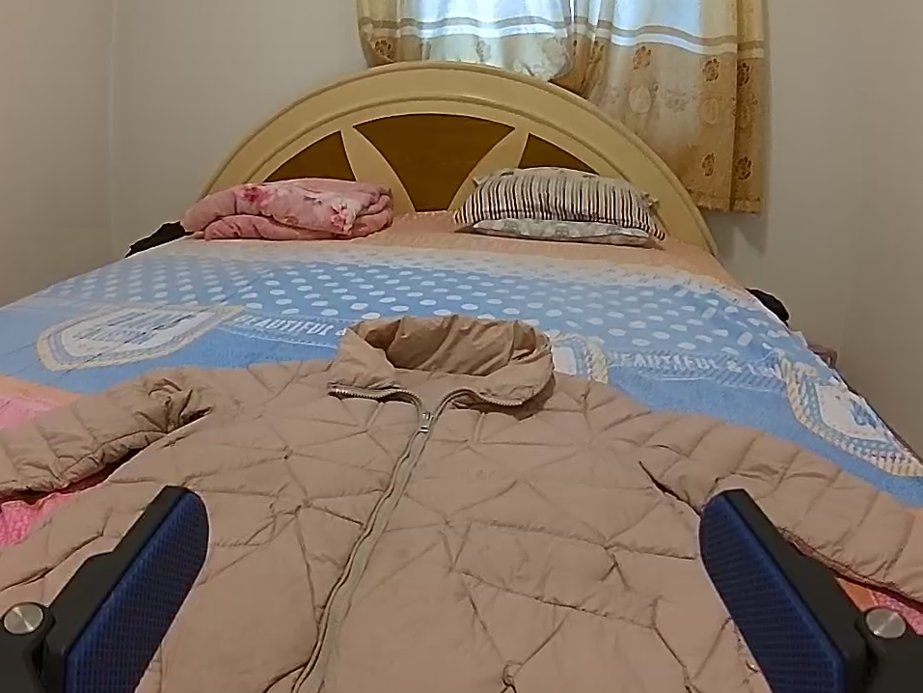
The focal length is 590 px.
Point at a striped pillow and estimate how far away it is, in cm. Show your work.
Pixel: (539, 189)
Edges: (471, 194), (649, 206)
Size in the image = sqrt((649 - 471)^2 + (206 - 194)^2) = 178 px
Actual size ≈ 55.3 cm
Depth = focal length * actual size / size in the image = 590 * 55.3 / 178 = 183.3 cm
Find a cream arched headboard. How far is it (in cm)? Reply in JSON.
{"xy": [421, 128], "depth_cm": 195.4}
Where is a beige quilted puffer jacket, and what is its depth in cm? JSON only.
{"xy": [453, 655], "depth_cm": 27.7}
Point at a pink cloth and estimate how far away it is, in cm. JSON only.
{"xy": [287, 207], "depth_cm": 156.9}
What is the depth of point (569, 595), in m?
0.33
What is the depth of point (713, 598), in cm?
31.5
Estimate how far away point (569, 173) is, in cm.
180.6
